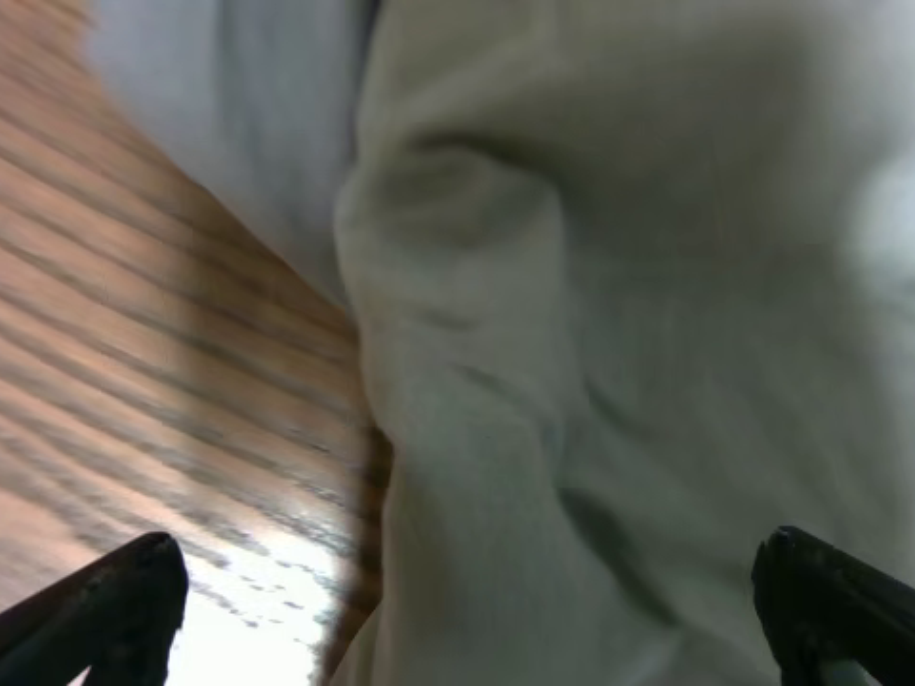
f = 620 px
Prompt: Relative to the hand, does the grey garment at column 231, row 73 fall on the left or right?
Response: left

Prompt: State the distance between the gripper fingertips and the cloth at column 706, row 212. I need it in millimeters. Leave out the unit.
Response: 113

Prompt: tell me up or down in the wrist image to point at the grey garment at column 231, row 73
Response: up

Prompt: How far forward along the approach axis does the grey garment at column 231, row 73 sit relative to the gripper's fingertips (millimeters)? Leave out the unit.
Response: 79

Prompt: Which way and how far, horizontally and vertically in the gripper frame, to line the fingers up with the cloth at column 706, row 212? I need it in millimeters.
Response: 62 to the right, then 32 up

